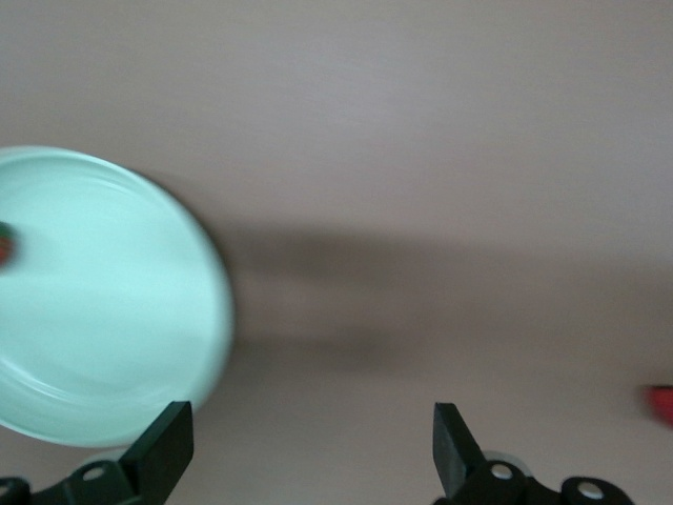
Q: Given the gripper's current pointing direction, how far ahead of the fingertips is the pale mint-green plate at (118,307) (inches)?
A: It's 4.7in.
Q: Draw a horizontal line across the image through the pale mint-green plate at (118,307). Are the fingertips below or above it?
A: The fingertips appear below the pale mint-green plate at (118,307) in the image.
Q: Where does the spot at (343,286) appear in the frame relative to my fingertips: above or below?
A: In the frame, the spot at (343,286) is above the fingertips.
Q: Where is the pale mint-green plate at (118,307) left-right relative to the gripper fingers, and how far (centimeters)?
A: 14.4cm left, roughly.
